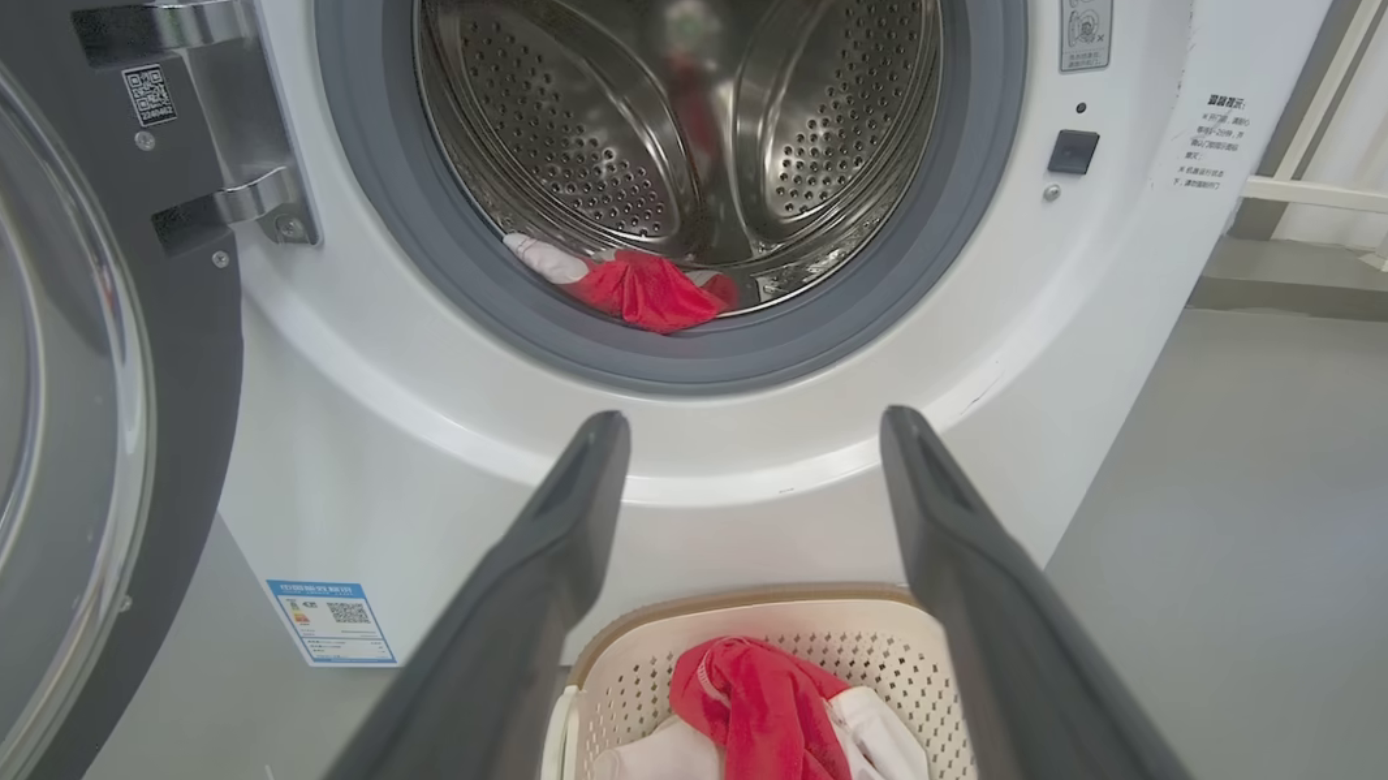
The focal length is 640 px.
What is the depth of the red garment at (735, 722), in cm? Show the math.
Actual size ≈ 9.8 cm
Edge pixels: (685, 722), (830, 722)
Size in pixels = 830 - 685 = 145 px
Distance from the camera = focal length * actual size / size in pixels = 640 * 9.8 / 145 = 43.3 cm
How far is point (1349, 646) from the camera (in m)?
0.651
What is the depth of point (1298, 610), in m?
0.687
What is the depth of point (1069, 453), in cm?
43.1
